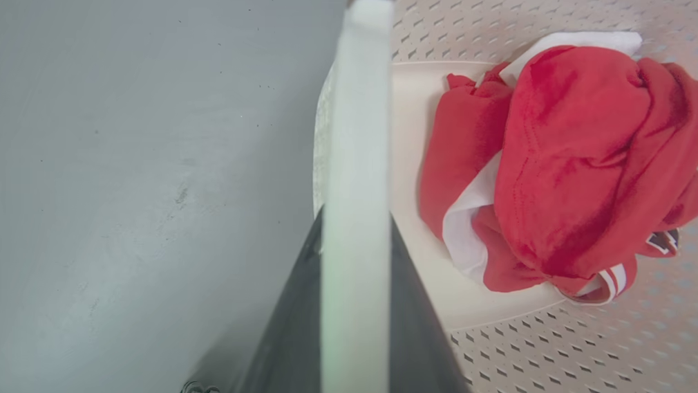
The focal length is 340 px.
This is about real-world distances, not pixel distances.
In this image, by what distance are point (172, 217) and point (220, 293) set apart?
0.363 feet

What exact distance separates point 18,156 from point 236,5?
305 millimetres

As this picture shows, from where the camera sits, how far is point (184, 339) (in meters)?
0.432

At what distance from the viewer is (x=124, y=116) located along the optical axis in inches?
15.50

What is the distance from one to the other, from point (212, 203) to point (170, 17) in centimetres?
22.8

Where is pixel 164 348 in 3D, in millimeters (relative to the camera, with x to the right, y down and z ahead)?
(-231, 190, 428)

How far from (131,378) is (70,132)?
0.304 metres

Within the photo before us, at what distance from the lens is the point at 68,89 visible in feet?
1.260

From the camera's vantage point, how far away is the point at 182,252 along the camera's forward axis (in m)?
0.421

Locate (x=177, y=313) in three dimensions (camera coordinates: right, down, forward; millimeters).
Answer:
(-213, 145, 428)

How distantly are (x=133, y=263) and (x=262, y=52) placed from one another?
11.82 inches

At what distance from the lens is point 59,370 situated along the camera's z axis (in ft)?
1.316

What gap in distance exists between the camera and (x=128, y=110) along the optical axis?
394 millimetres

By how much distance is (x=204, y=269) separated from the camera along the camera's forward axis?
42.8cm

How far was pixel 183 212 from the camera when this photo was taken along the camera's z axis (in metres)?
0.416

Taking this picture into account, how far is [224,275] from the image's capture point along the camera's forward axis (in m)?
0.430

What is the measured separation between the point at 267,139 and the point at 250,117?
0.107 ft

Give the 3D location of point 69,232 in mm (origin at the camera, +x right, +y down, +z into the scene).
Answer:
(-324, 42, 393)
